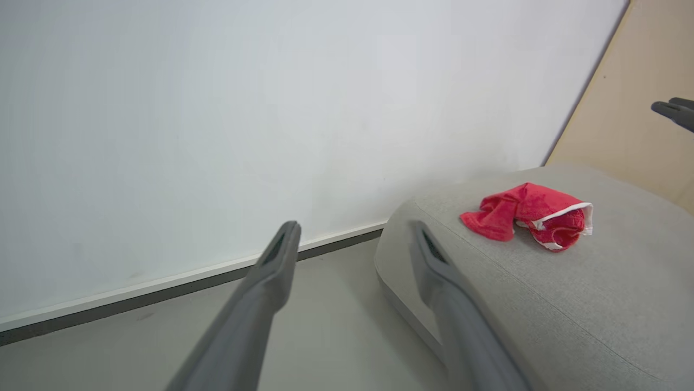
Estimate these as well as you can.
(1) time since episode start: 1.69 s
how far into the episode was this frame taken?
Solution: It was taken 1.69 s after the episode started.
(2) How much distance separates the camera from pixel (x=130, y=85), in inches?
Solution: I'd say 15.9 inches.
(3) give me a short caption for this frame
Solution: A crumpled red cloth with white trim lies on a grey upholstered seat beside a pale wall.
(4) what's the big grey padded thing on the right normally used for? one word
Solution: Sitting
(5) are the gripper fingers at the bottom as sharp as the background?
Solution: No, the gripper fingers look blurry compared with the background.
